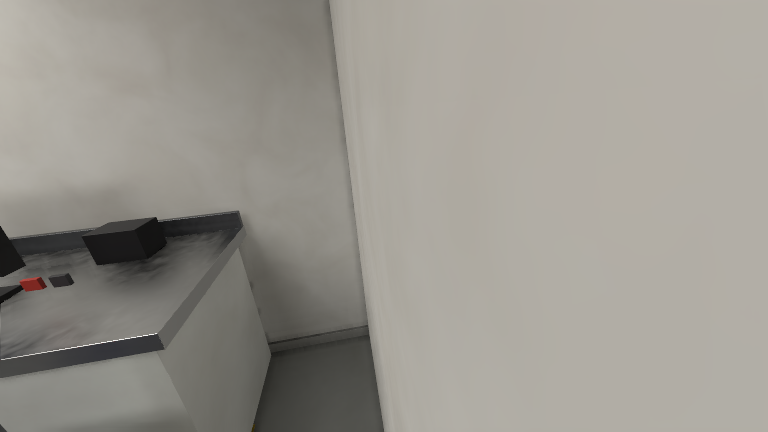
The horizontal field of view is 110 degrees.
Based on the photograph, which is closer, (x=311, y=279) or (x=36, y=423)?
(x=36, y=423)

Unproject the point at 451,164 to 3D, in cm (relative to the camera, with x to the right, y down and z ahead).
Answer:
(2.2, -1.7, 9.0)

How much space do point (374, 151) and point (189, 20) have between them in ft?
4.66

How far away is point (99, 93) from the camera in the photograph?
1199mm

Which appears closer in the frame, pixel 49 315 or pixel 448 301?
pixel 448 301

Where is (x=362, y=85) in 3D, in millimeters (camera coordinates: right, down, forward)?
(-26, -155, 323)

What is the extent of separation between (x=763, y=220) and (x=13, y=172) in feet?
7.01

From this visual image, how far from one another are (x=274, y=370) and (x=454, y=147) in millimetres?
2023

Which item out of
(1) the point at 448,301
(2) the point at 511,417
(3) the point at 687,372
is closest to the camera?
(3) the point at 687,372

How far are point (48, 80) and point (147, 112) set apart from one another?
0.36 meters

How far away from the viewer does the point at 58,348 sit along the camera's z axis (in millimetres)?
731

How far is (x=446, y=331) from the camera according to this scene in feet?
0.39

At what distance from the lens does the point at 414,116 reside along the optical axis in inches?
4.94

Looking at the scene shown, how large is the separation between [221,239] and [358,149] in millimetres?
1099

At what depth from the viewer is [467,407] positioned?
0.345 ft

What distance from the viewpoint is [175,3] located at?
1134 mm

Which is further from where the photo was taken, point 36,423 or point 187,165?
point 187,165

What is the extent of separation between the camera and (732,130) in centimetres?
2.5

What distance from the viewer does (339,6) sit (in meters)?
0.55

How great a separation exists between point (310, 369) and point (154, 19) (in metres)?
1.93

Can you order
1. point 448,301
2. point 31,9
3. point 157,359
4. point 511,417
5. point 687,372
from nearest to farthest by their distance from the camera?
point 687,372, point 511,417, point 448,301, point 157,359, point 31,9

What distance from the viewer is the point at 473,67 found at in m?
0.07

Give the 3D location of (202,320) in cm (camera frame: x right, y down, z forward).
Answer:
(-70.9, 40.8, 106.2)
